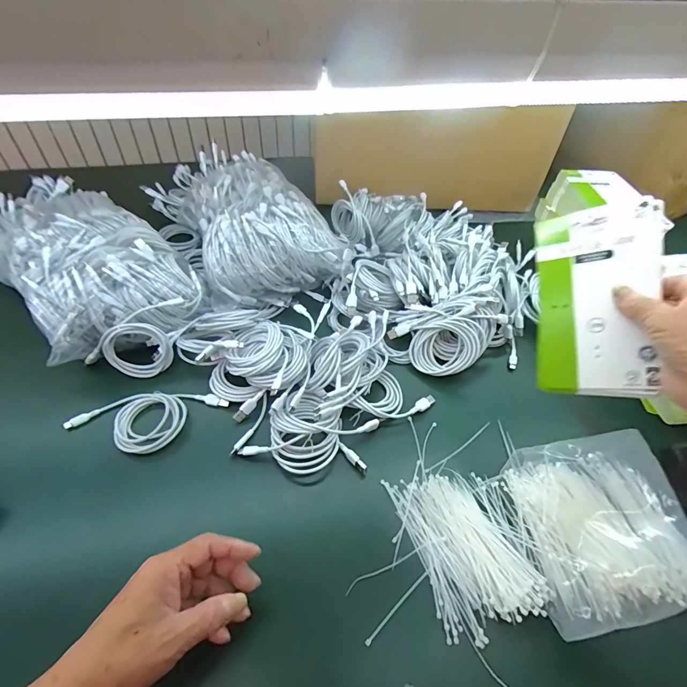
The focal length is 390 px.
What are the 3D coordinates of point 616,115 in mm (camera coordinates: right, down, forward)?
(487, -406, 699)

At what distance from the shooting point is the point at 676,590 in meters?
0.386

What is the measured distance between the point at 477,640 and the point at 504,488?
0.503 ft

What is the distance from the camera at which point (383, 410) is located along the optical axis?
1.708 ft

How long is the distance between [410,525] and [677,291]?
34.4 cm

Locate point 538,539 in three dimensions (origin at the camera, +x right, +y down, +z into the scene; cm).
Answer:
(20.7, 20.9, 41.7)

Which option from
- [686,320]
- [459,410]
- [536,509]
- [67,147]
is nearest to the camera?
[686,320]

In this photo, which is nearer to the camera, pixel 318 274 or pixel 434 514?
pixel 434 514

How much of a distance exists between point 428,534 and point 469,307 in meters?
0.295

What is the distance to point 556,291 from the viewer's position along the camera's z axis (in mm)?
412

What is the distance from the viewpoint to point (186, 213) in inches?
28.33

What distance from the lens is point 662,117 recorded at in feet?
2.289

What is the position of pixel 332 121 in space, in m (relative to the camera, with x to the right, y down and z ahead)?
(-0.021, -0.417, 0.737)

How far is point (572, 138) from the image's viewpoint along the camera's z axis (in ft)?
2.400

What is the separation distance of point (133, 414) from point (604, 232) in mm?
579

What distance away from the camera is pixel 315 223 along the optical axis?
23.73 inches

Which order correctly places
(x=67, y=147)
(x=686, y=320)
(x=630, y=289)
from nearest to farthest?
(x=686, y=320) → (x=630, y=289) → (x=67, y=147)

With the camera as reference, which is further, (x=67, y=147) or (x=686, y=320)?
(x=67, y=147)

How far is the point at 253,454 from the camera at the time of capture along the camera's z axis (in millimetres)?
471

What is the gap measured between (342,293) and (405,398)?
21.2 cm

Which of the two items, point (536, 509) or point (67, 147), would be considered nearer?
point (536, 509)

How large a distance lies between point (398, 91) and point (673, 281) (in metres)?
0.299

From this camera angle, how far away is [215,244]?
1.885ft
